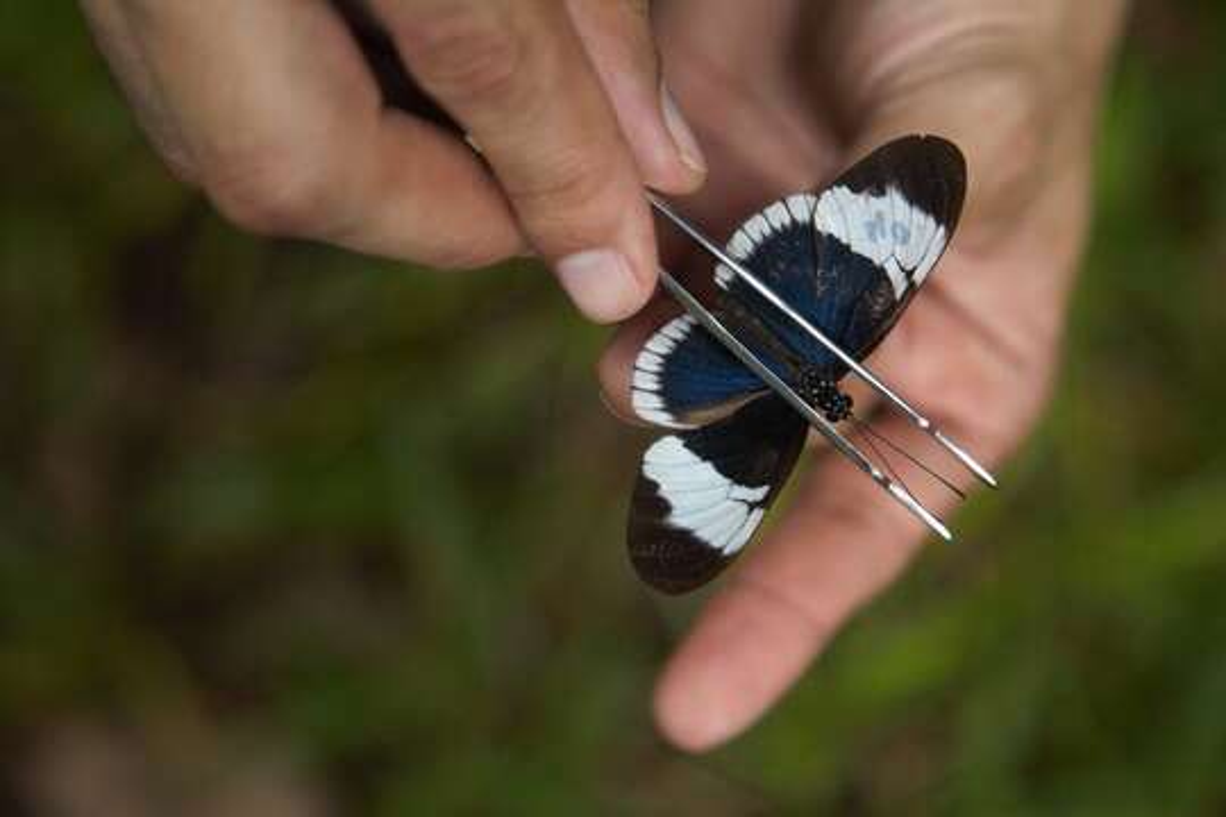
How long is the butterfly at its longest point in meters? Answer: 0.072
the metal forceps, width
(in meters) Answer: 0.010
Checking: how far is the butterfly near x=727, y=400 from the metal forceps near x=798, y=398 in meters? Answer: 0.012
